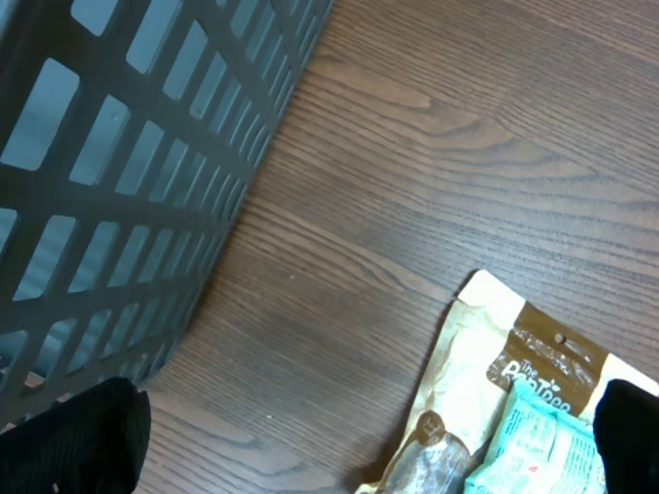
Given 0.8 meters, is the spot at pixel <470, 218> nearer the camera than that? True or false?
true
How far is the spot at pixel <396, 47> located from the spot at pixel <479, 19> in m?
0.066 meters
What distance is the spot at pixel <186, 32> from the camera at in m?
0.154 meters
